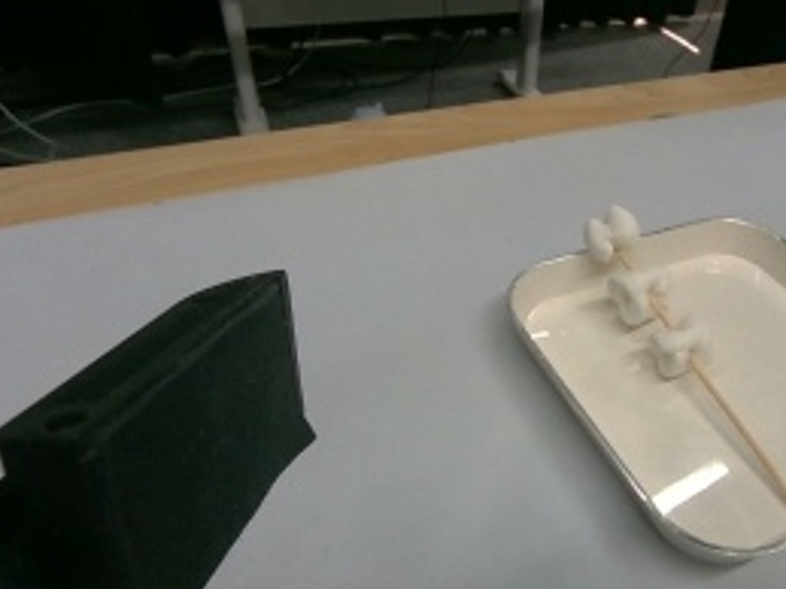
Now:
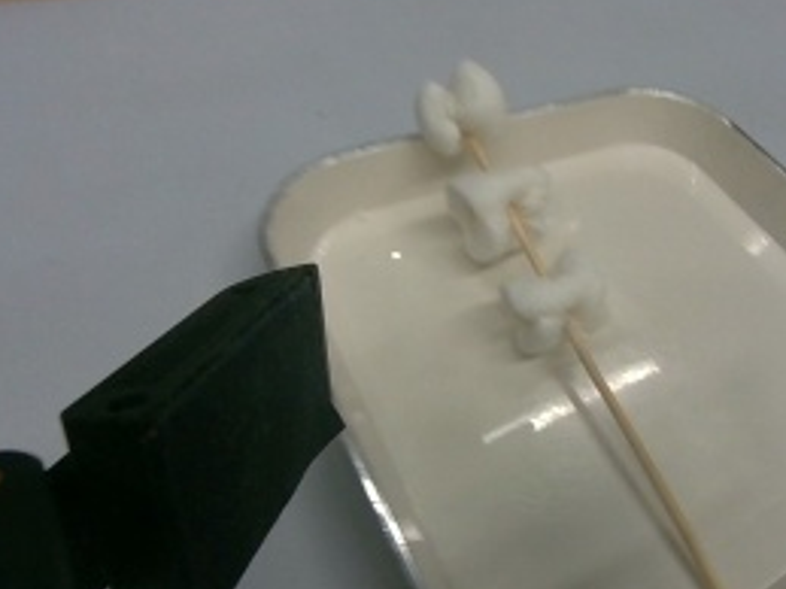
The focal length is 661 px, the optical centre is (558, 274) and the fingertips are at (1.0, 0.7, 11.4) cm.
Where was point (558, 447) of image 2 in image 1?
[691, 427]
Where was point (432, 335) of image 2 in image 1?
[609, 369]
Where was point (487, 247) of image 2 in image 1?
[636, 315]
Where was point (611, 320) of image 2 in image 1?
[715, 358]
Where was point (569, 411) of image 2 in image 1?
[694, 409]
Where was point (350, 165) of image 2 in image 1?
[548, 268]
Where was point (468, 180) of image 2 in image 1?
[623, 275]
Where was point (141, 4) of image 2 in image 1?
[383, 174]
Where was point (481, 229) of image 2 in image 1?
[632, 304]
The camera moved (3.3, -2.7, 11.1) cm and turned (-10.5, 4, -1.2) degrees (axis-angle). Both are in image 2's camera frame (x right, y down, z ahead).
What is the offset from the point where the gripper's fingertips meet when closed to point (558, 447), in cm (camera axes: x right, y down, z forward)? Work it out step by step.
Same point in image 1: (691, 427)
Lens distortion: small
Corrected for the turn = (691, 427) rotated by (10.5, -4, 1.2) degrees = (639, 304)
Disparity in y = 304 - 447 = -143 px
Pixels from centre = 304 - 274 = 30 px
Depth = (focal length * move down - pixels from centre * move ahead) / disparity = (661 * (-2.7) - 30 * 11.1) / (-143) = (-1784.7 - 333) / (-143) = -2117.7 / (-143) = 14.8 cm
Right of the camera = (x - centre x) * depth / focal length = (558 - 558) * 14.8 / 661 = 0.0 cm
Down from the camera = (y - centre y) * depth / focal length = (447 - 274) * 14.8 / 661 = 3.9 cm
Offset = (right, down, depth) - fingertips = (0.0, 3.9, 14.8) - (1.0, 0.7, 11.4) = (-1.0, 3.2, 3.4) cm
Between the fingers? no
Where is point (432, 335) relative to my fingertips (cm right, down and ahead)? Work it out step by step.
Same point in image 1: (609, 369)
Lens distortion: small
Corrected for the turn = (609, 369) rotated by (10.5, -4, 1.2) degrees = (562, 248)
Disparity in x = 562 - 432 = 130 px
Pixels from centre = 562 - 558 = 4 px
Depth = (focal length * move right - pixels from centre * move ahead) / disparity = (661 * 3.3 - 4 * 11.1) / 130 = (2181.3 - 44.4) / 130 = 2136.9 / 130 = 16.4 cm
Right of the camera = (x - centre x) * depth / focal length = (432 - 558) * 16.4 / 661 = -3.1 cm
Down from the camera = (y - centre y) * depth / focal length = (335 - 274) * 16.4 / 661 = 1.5 cm
Offset = (right, down, depth) - fingertips = (-3.1, 1.5, 16.4) - (1.0, 0.7, 11.4) = (-4.1, 0.8, 5.0) cm
Between the fingers? no
